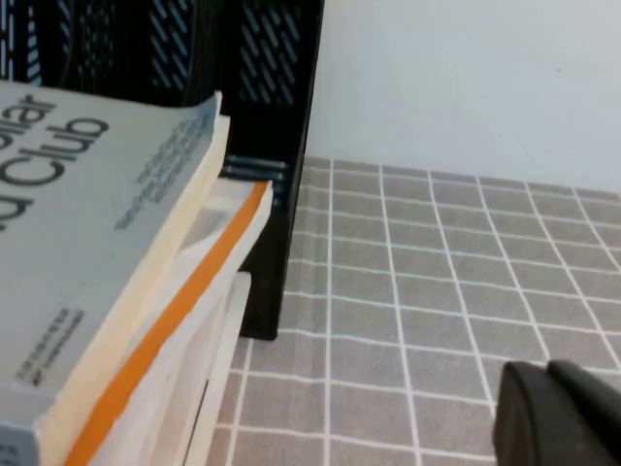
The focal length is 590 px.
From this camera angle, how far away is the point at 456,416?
33.3 centimetres

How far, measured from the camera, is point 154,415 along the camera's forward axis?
0.582 feet

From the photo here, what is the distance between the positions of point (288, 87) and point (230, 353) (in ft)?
0.954

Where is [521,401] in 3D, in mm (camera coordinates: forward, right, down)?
(101, 36, 27)

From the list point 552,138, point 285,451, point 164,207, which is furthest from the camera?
point 552,138

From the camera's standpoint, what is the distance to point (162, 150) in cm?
22.9

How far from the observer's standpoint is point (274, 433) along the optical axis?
30.7 cm

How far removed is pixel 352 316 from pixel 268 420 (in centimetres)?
10.2

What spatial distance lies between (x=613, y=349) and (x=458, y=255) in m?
0.124

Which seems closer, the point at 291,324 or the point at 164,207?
the point at 164,207

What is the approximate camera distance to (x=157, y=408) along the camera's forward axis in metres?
0.178

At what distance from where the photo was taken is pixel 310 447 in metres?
0.304

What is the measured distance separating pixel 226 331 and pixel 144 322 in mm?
115

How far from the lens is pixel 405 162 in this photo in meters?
0.567

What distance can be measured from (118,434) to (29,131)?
0.433 feet

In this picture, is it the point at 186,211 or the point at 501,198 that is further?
the point at 501,198

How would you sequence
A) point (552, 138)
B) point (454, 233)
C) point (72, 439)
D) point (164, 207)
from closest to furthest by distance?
point (72, 439) → point (164, 207) → point (454, 233) → point (552, 138)

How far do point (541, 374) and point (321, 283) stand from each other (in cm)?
30.7

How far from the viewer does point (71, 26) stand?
15.14 inches

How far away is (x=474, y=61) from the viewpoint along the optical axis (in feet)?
1.677

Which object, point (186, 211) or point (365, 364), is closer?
point (186, 211)

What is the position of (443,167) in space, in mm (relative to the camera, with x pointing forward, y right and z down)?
(568, 130, -75)

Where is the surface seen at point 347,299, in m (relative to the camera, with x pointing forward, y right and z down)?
(0.401, 0.027, 0.037)
